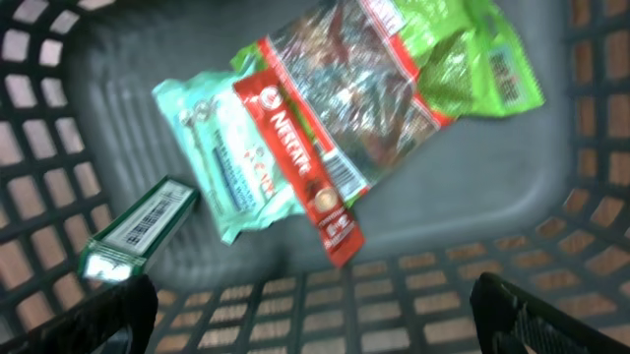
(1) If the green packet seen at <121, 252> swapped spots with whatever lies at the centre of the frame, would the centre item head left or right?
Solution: left
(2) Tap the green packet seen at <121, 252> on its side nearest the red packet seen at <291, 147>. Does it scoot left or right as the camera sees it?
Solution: left
